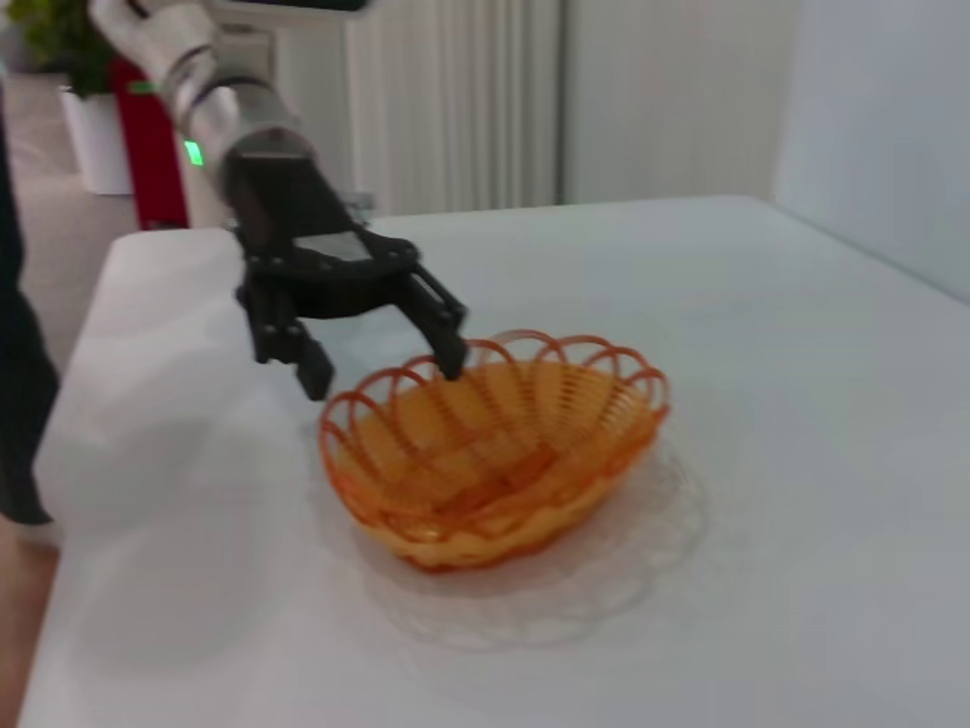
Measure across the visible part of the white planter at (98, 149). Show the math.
Physical size: about 32.8 cm
Opposite edges: (88, 97), (107, 194)
Size in pixels = sqrt((107 - 88)^2 + (194 - 97)^2) = 99 px
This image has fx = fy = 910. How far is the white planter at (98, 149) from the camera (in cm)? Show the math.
Distance = focal length * physical size / size in pixels = 910 * 32.8 / 99 = 301.5 cm
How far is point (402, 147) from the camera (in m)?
1.477
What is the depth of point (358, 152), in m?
1.447
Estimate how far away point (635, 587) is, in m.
0.376
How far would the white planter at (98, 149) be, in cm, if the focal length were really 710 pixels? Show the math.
Distance = focal length * physical size / size in pixels = 710 * 32.8 / 99 = 235.2 cm
